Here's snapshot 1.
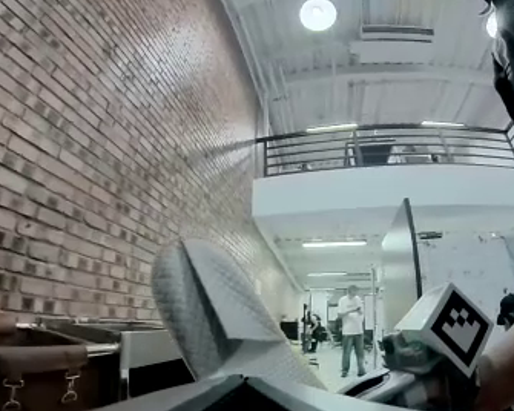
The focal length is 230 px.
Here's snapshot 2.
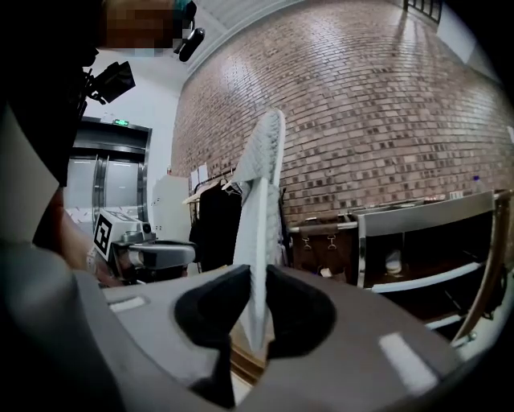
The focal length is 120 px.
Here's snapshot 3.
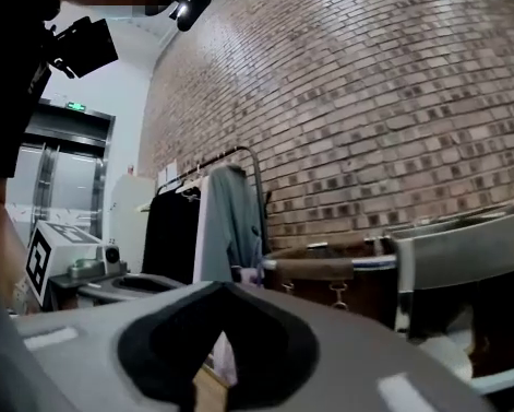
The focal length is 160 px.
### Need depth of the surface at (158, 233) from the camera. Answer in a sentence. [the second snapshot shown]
From the lens, the surface at (158, 233) is about 1.69 metres away.

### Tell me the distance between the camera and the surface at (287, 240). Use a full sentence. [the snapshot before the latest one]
The camera's distance to the surface at (287, 240) comes out to 0.75 metres.

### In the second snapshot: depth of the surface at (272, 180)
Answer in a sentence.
The estimated depth of the surface at (272, 180) from the camera is 0.12 metres.

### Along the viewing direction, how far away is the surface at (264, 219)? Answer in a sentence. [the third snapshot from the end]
The surface at (264, 219) has a depth from the camera of 3.42 metres.

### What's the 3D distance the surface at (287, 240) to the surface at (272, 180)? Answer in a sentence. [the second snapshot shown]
The surface at (287, 240) and the surface at (272, 180) are 0.69 metres apart.

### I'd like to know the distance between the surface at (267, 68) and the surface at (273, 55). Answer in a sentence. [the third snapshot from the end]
In the real scene, the surface at (267, 68) and the surface at (273, 55) are separated by 0.30 metres, point to point.

